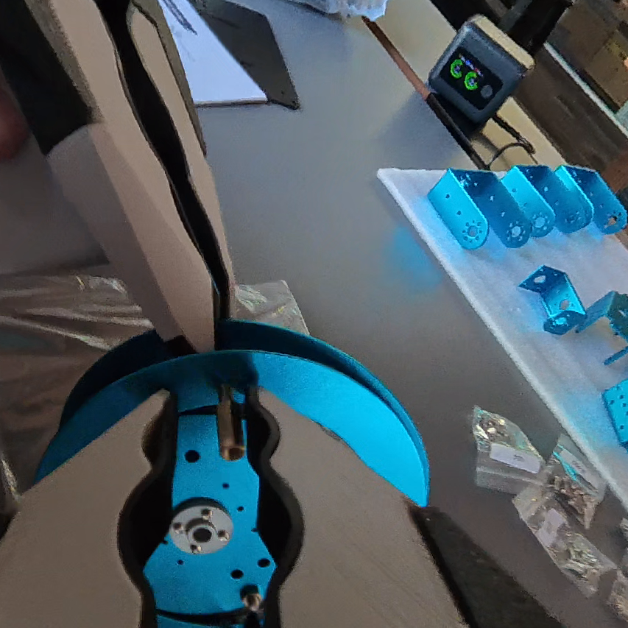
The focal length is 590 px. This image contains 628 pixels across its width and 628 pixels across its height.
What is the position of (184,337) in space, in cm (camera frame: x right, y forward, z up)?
(-3.4, 15.0, -0.7)

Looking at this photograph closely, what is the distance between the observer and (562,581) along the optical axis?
1.044ft

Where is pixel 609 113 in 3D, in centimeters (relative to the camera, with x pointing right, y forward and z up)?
(165.2, 417.2, 106.3)

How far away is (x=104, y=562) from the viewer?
0.075 metres

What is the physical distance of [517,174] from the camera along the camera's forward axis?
0.578 metres

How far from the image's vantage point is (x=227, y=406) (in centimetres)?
14.3

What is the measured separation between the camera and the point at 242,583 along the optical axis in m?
0.171

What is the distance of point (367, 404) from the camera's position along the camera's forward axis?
6.18 inches

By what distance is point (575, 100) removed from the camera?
4.069m

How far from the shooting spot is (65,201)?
0.148 m

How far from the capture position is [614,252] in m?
0.643
